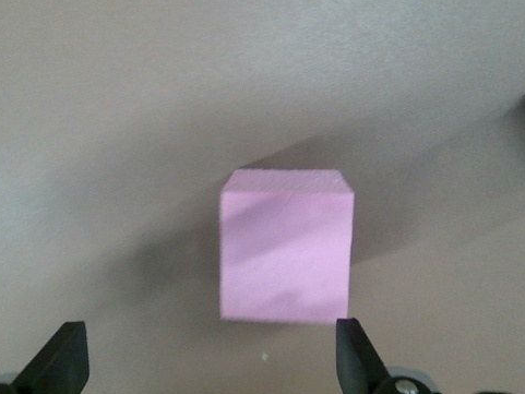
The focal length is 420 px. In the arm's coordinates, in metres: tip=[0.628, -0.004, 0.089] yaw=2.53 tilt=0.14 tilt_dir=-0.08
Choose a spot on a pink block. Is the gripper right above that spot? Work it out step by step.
Pink block: pixel (286, 247)
Spot straight below the gripper: (223, 289)
Offset right in the image ≈ 0.028 m
Offset up in the image ≈ 0.021 m
Image right, in the arm's axes = (cos(yaw), sin(yaw)) = (cos(2.53), sin(2.53)) = (-0.819, 0.574)
Image up, in the arm's axes = (-sin(yaw), cos(yaw)) = (-0.574, -0.819)
Move = offset right × image right + offset up × image up = 0.028 × (-0.819, 0.574) + 0.021 × (-0.574, -0.819) = (-0.035, -0.001) m
Goal = tip + move = (0.628, -0.004) + (-0.035, -0.001) = (0.593, -0.005) m
Distance to move = √((-0.035)² + (-0.001)²) = 0.035 m
Lined up (within 0.02 m)? 0.035 ≥ 0.02, so no
